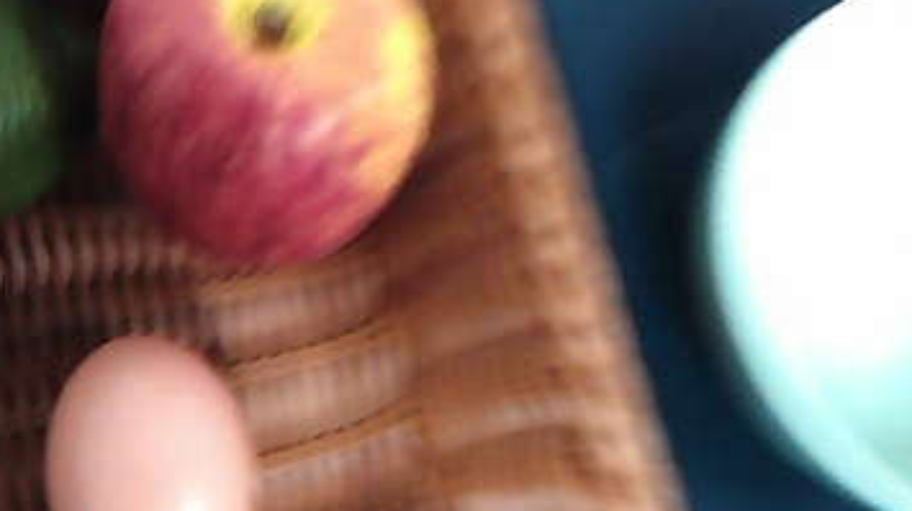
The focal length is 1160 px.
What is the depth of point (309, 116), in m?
0.222
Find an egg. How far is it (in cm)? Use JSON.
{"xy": [152, 476], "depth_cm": 23.6}
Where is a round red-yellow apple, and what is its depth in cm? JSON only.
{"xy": [268, 52], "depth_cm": 22.3}
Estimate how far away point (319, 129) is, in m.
0.224
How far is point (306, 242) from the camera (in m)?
0.247
